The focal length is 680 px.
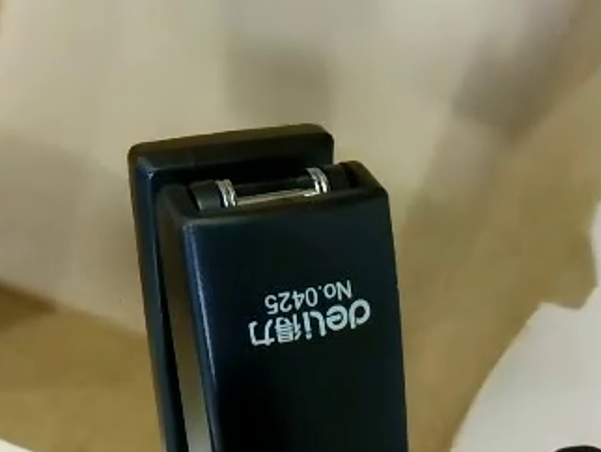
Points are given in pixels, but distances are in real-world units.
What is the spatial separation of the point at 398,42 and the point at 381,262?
5.11 inches

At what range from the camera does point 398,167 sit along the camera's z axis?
23.2 cm

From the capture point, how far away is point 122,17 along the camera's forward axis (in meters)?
0.213

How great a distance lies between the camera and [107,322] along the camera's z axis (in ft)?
0.857

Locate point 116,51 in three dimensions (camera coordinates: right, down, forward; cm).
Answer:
(-6.1, -5.9, 21.8)

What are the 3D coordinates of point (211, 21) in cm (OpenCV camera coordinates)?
(-2.8, -6.6, 21.2)

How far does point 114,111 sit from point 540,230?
144 mm

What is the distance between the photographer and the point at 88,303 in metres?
0.260

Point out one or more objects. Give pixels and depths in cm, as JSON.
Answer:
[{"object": "black plastic stapler", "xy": [282, 352], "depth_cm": 9.8}]

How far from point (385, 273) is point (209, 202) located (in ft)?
0.093

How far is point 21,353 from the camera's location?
22.6 cm

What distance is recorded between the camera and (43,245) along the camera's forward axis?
9.87 inches

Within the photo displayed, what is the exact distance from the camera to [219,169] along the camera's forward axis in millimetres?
116

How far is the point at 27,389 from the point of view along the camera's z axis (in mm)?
211

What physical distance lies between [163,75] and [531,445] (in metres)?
0.215

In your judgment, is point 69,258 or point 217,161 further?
point 69,258

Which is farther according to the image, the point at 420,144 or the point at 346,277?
the point at 420,144
